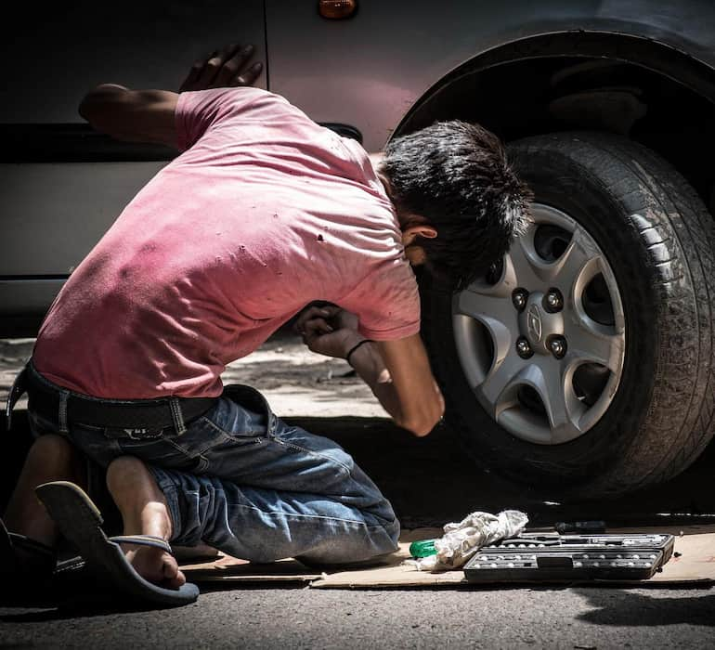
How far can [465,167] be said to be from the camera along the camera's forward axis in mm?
4605

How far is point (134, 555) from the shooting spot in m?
4.17

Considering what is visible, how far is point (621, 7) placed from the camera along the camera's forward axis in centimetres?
540

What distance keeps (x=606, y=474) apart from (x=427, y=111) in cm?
114

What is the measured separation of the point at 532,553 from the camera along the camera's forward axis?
4668mm

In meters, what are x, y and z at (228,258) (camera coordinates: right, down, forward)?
(-0.24, -0.13, 4.25)

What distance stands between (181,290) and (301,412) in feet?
16.6

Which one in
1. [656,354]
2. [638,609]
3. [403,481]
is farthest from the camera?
[403,481]

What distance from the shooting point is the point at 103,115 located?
5316mm

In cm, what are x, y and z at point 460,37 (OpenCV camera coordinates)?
(26, -72, 568)

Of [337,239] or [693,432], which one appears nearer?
[337,239]

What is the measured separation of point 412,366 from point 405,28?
134 cm

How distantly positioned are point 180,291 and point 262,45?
1738 millimetres

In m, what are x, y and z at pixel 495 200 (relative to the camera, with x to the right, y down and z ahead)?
(0.28, -0.26, 4.65)

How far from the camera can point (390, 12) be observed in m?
5.74

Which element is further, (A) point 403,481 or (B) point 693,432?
(A) point 403,481

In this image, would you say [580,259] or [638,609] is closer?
[638,609]

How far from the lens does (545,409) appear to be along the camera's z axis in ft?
19.4

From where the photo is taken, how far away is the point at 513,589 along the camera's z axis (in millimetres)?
4418

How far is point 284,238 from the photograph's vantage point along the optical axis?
4285mm

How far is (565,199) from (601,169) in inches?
6.4

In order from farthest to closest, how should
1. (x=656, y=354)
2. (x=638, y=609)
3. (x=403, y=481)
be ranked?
1. (x=403, y=481)
2. (x=656, y=354)
3. (x=638, y=609)

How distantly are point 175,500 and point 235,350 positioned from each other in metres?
0.34
